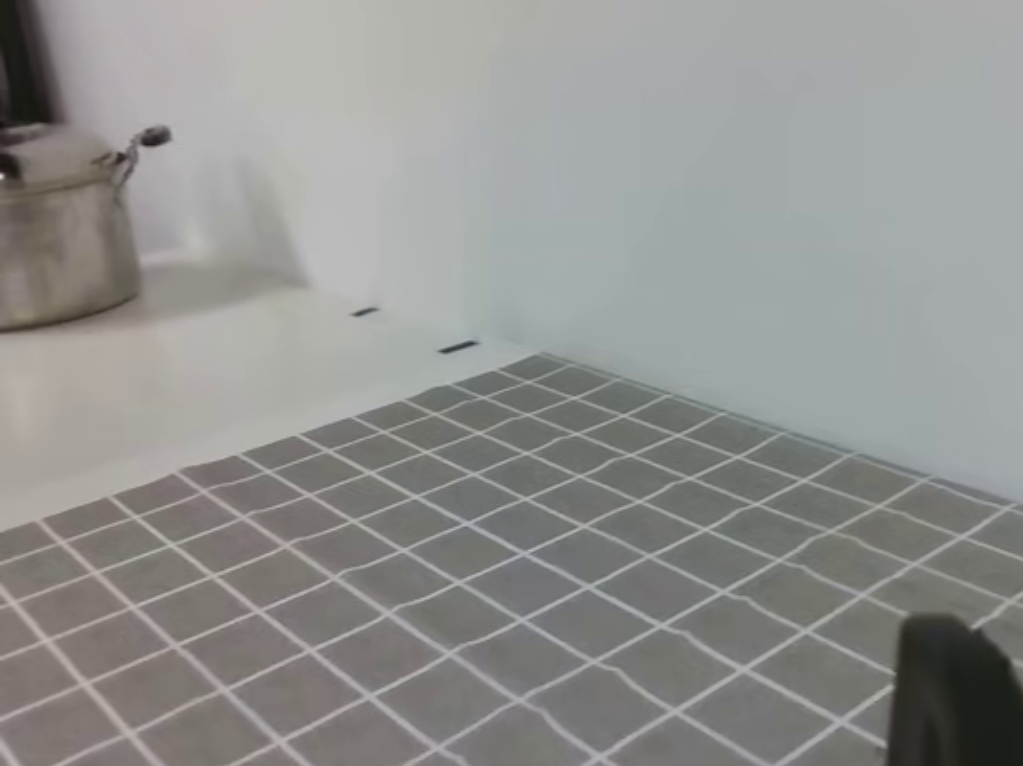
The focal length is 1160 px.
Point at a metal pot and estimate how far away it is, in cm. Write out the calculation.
Position in the image: (69, 265)
Endpoints: (85, 133), (85, 315)
Size in pixels = 315 - 133 = 182 px
Real size ≈ 17.3 cm
Depth = focal length * real size / size in pixels = 1160 * 17.3 / 182 = 110.3 cm
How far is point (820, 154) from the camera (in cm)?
61.9
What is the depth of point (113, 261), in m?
1.088
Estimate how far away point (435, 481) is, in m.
0.650
